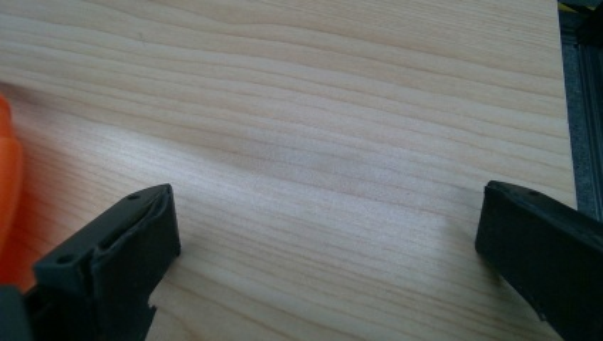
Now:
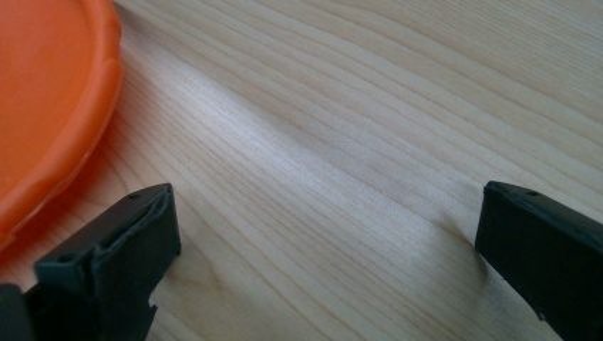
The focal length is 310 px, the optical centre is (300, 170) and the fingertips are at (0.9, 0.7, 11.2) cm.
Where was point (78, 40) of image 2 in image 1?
out of view
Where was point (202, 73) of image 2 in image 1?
[119, 128]
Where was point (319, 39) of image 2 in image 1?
[228, 62]
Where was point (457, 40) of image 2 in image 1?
[358, 29]
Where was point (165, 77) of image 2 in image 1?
[79, 143]
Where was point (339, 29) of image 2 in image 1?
[245, 47]
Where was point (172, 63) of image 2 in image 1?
[83, 126]
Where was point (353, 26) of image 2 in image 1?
[258, 41]
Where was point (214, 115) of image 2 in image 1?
[143, 167]
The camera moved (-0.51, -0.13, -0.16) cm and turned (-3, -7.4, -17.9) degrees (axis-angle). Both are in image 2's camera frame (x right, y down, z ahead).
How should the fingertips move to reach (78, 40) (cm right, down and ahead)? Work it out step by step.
In image 1: out of view, so can't triangulate
Depth by eye ≈ 12.7 cm
Right of the camera = (x − centre x) × depth / focal length = (78 − 300) × 12.7 / 310 = -9.1 cm
Down from the camera = (y − centre y) × depth / focal length = (40 − 170) × 12.7 / 310 = -5.3 cm
From the fingertips = (right, down, depth) − fingertips = (-9.1, -5.3, 12.7) − (0.9, 0.7, 11.2) = (-10.0, -6.0, 1.5) cm
If I closed now, would that point be between the fingertips? no
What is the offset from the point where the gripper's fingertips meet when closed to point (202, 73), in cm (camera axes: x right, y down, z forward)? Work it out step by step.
In image 1: (119, 128)
Lens distortion: small
Corrected for the turn = (119, 128) rotated by (3, 7.4, 17.9) degrees = (189, 69)
Parallax in x = 189 − 202 = -13 px
Pixels from centre = 189 − 300 = -111 px
Depth = (focal length × move right − pixels from centre × move ahead) / parallax = (310 × (-0.51) − (-111) × (-0.16)) / (-13) = (-158.1 − 17.76) / (-13) = -175.86 / (-13) = 13.5 cm
Right of the camera = (x − centre x) × depth / focal length = (202 − 300) × 13.5 / 310 = -4.3 cm
Down from the camera = (y − centre y) × depth / focal length = (73 − 170) × 13.5 / 310 = -4.2 cm
From the fingertips = (right, down, depth) − fingertips = (-4.3, -4.2, 13.5) − (0.9, 0.7, 11.2) = (-5.2, -4.9, 2.3) cm
If I closed now, would that point be between the fingertips? no
